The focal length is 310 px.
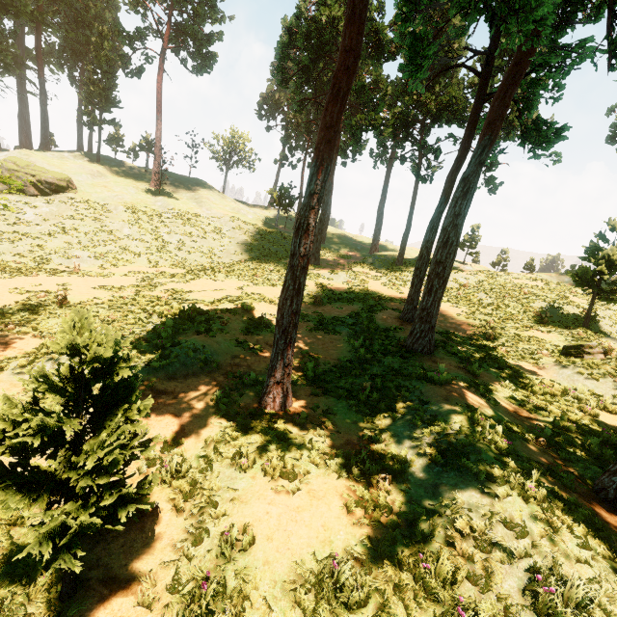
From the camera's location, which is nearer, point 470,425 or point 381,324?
point 470,425

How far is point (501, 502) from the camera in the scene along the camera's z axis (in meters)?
5.02

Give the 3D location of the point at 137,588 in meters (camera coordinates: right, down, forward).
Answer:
(-2.27, 3.72, 4.10)

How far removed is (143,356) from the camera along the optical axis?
9.80 metres

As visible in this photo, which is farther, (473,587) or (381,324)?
(381,324)

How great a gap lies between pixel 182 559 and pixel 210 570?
0.45m

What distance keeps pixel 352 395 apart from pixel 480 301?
18.6 m

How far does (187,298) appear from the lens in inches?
648

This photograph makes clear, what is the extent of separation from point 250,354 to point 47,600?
7.81 meters

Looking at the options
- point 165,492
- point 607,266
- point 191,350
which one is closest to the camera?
point 165,492

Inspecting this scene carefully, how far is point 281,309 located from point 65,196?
34.8 meters

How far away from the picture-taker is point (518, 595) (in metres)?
3.97

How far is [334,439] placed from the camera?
718 centimetres

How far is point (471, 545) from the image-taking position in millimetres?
4551

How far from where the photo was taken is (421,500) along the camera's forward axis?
540 centimetres

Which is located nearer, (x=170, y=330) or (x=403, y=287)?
(x=170, y=330)

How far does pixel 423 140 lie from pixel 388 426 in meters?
29.4

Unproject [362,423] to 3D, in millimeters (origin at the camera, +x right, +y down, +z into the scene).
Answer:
(1383, 2925, 7832)

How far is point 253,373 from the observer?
30.8 feet

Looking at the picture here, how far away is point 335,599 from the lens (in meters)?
4.02

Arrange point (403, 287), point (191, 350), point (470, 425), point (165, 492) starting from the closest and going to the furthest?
point (165, 492) → point (470, 425) → point (191, 350) → point (403, 287)

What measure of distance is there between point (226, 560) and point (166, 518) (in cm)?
140

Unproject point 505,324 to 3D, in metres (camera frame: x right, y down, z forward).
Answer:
(11.67, 0.94, 18.27)
